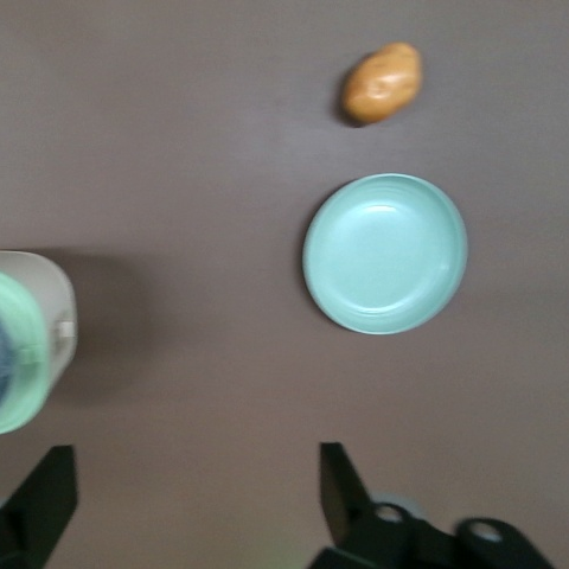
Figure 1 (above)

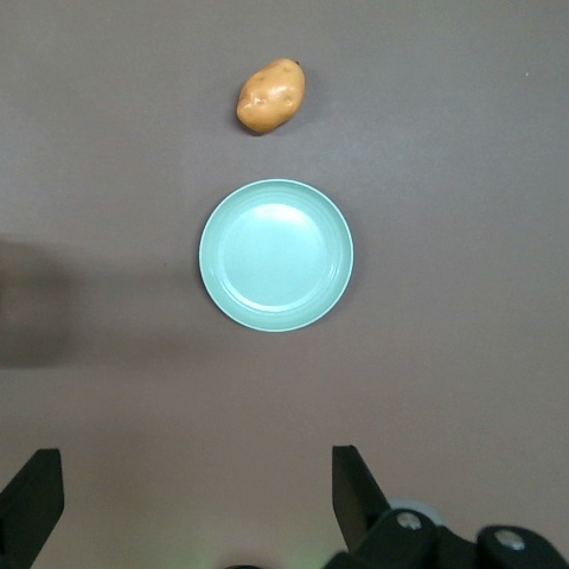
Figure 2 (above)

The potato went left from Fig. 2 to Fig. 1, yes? no
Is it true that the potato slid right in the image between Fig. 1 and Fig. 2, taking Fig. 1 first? no
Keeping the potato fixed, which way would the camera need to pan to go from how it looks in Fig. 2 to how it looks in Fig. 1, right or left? left
